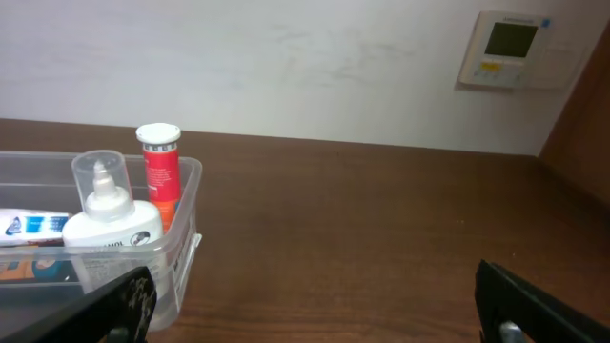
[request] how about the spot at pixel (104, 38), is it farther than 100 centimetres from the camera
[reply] No
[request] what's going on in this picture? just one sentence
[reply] a clear plastic bin holding a few bottles and tubes sits on a dark brown wooden table, with a white control panel on the wall behind and dark gripper fingers at the bottom edge.
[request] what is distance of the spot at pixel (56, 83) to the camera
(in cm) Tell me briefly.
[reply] Close to 56 centimetres.
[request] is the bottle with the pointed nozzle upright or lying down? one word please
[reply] upright
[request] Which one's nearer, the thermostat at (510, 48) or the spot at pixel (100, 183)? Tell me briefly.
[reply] The spot at pixel (100, 183) is nearer the lens.
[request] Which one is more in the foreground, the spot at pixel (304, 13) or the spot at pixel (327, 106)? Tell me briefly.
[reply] That's the spot at pixel (304, 13).
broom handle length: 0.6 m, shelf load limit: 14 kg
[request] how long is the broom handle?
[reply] the broom handle is 0.6 m long.
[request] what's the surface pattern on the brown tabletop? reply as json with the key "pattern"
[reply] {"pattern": "wood grain"}
